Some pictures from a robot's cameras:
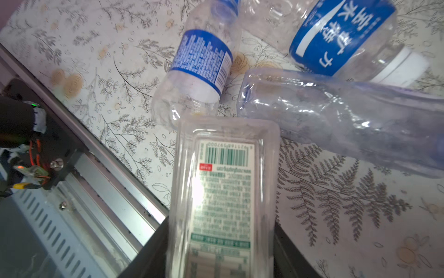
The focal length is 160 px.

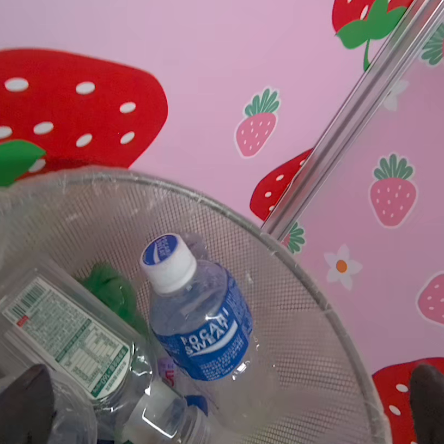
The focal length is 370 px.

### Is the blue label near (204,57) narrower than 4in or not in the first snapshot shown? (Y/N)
Y

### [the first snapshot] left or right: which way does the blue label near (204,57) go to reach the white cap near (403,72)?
right

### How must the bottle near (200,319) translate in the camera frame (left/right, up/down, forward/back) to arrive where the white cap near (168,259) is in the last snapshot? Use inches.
left 0.9in, up 1.4in and forward 0.2in

